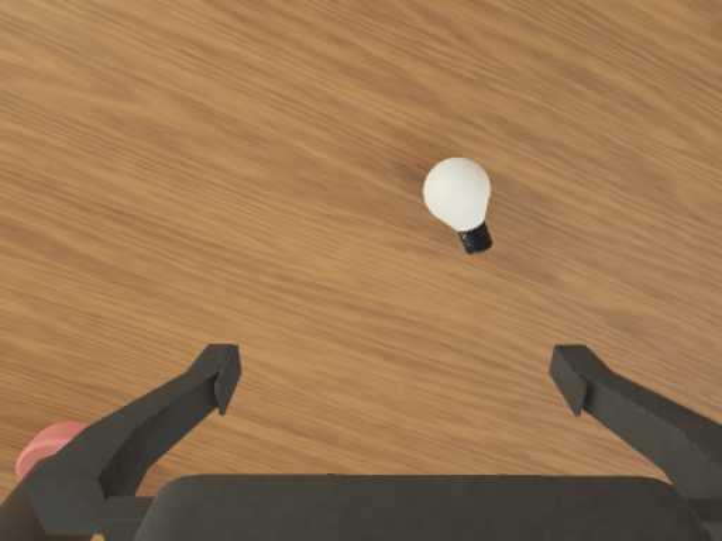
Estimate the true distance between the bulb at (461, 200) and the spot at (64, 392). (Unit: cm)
A straight line from the bulb at (461, 200) to the spot at (64, 392) would be 32.1 centimetres long.
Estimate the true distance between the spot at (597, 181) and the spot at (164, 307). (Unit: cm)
A straight line from the spot at (597, 181) to the spot at (164, 307) would be 28.8 centimetres long.
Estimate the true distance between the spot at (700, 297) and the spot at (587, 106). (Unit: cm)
A straight line from the spot at (700, 297) to the spot at (587, 106) would be 15.7 centimetres long.
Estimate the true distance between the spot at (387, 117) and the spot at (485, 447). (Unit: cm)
A straight line from the spot at (387, 117) to the spot at (485, 447) would be 26.4 centimetres long.
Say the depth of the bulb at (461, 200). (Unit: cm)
The bulb at (461, 200) sits 23.2 centimetres from the camera.
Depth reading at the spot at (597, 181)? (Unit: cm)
The camera is separated from the spot at (597, 181) by 26.3 centimetres.
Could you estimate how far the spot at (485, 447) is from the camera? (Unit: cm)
The depth of the spot at (485, 447) is 35.2 centimetres.
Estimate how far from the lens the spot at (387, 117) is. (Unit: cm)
From the viewpoint of this photo, the spot at (387, 117) is 24.9 centimetres away.
